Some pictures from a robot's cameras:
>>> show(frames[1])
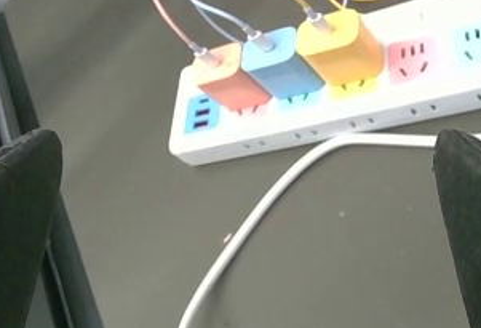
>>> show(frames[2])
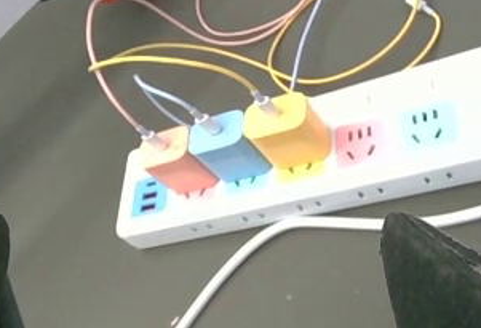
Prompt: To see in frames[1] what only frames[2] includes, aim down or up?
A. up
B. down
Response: A

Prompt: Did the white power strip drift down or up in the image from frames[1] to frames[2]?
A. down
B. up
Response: A

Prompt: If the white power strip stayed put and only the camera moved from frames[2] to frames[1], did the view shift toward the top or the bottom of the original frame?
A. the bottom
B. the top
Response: A

